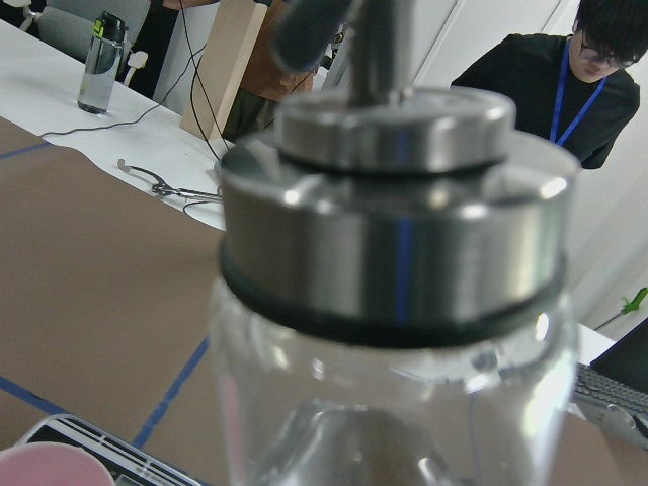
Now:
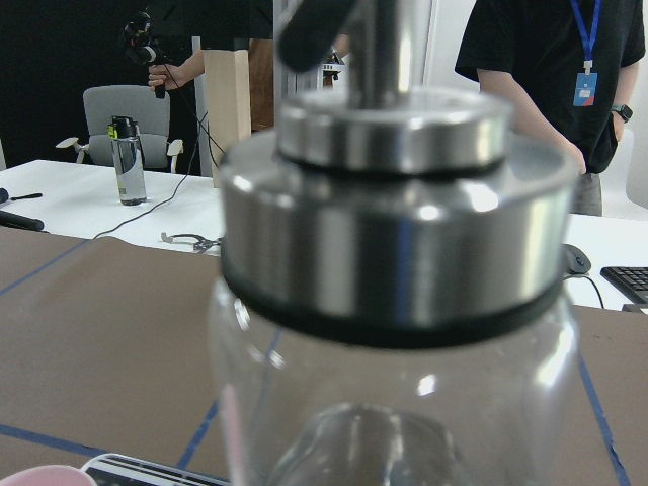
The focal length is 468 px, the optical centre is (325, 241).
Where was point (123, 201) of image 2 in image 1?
[79, 104]
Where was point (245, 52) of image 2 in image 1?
[265, 7]
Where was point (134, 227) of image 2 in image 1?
[88, 139]
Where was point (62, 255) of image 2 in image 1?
[19, 152]
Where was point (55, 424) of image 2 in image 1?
[0, 359]
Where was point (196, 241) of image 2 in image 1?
[156, 182]
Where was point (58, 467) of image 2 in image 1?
[70, 448]
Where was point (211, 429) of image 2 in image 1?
[170, 411]
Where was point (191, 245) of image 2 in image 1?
[150, 185]
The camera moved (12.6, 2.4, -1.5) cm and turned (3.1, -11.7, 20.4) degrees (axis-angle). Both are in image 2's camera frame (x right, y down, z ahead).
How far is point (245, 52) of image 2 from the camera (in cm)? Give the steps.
Same point in image 1: (265, 7)
Lens distortion: small
Without the rotation = (265, 7) rotated by (-3.1, 11.7, -20.4) degrees = (289, 59)
Parallax in x = 289 - 245 = 44 px
Pixels from centre = 289 - 325 = -36 px
Depth = (focal length * move right - pixels from centre * move ahead) / parallax = (468 * 12.6 - (-36) * (-1.5)) / 44 = (5896.8 - 54) / 44 = 5842.8 / 44 = 132.8 cm
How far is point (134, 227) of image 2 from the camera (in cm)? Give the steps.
Same point in image 1: (88, 139)
Lens distortion: small
Without the rotation = (88, 139) rotated by (-3.1, 11.7, -20.4) degrees = (183, 237)
Parallax in x = 183 - 134 = 49 px
Pixels from centre = 183 - 325 = -142 px
Depth = (focal length * move right - pixels from centre * move ahead) / parallax = (468 * 12.6 - (-142) * (-1.5)) / 49 = (5896.8 - 213) / 49 = 5683.8 / 49 = 116.0 cm
